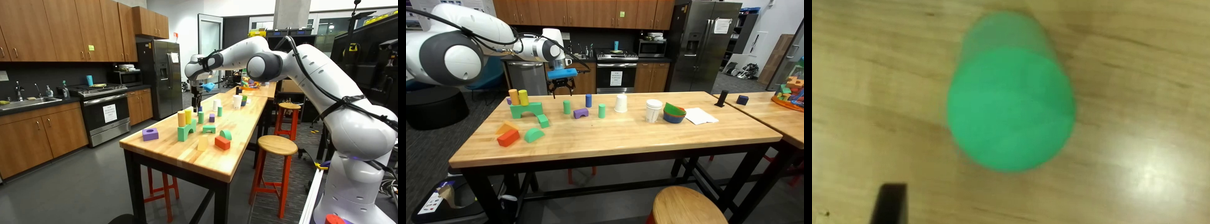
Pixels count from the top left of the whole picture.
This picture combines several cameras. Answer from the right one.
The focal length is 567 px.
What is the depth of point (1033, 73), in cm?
16.1
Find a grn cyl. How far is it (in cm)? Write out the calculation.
Pixel: (1012, 106)
Endpoints: (948, 91), (1073, 91)
Size in the image = 1073 - 948 = 125 px
Real size ≈ 3.6 cm
Depth = focal length × real size / size in the image = 567 × 3.6 / 125 = 16.3 cm
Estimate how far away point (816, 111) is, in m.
0.254
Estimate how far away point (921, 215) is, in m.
0.271
